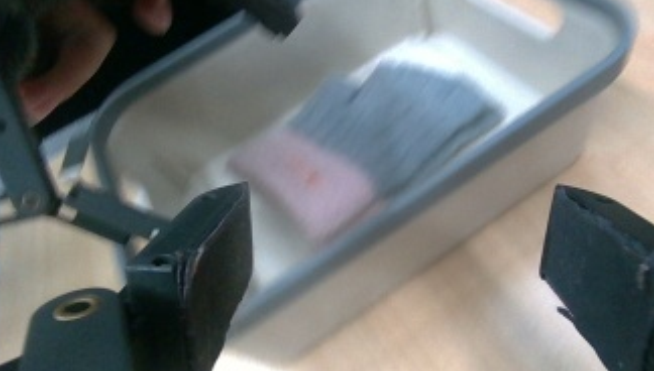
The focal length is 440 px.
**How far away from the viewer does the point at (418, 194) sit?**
17.7 centimeters.

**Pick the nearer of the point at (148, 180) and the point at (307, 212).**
The point at (307, 212).

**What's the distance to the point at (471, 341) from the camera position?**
22.0 centimeters.

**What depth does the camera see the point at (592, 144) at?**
26.1 centimeters.

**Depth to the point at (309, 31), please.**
32.2 centimeters.

